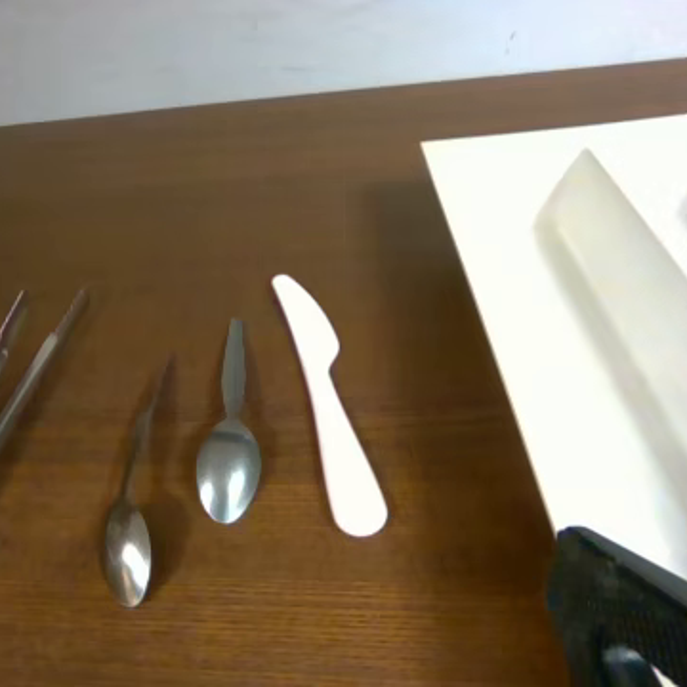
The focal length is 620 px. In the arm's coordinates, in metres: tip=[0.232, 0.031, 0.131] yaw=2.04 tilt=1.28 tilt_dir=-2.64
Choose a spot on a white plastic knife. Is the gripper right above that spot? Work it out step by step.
White plastic knife: at (353, 489)
Going straight down, the gripper lands: below the image
Offset right in the image: about 0.023 m
Offset up in the image: about 0.106 m
Image right, in the arm's axes = (cos(yaw), sin(yaw)) = (cos(2.04), sin(2.04)) = (-0.452, 0.892)
Image up, in the arm's axes = (-sin(yaw), cos(yaw)) = (-0.892, -0.452)
Move = offset right * image right + offset up * image up = 0.023 * (-0.452, 0.892) + 0.106 * (-0.892, -0.452) = (-0.105, -0.027) m
Goal = tip + move = (0.232, 0.031) + (-0.105, -0.027) = (0.127, 0.004) m
Distance to move = sqrt((-0.105)^2 + (-0.027)^2) = 0.108 m
Lined up (within 0.02 m)? 0.108 >= 0.02, so no
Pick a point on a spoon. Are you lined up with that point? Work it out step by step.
Spoon: at (229, 457)
Going straight down, the gripper lands: below the image
Offset right in the image: about -0.028 m
Offset up in the image: about 0.119 m
Image right, in the arm's axes = (cos(yaw), sin(yaw)) = (cos(2.04), sin(2.04)) = (-0.452, 0.892)
Image up, in the arm's axes = (-sin(yaw), cos(yaw)) = (-0.892, -0.452)
Move = offset right * image right + offset up * image up = -0.028 * (-0.452, 0.892) + 0.119 * (-0.892, -0.452) = (-0.093, -0.079) m
Goal = tip + move = (0.232, 0.031) + (-0.093, -0.079) = (0.139, -0.048) m
Distance to move = sqrt((-0.093)^2 + (-0.079)^2) = 0.122 m
Lined up (within 0.02 m)? 0.122 >= 0.02, so no
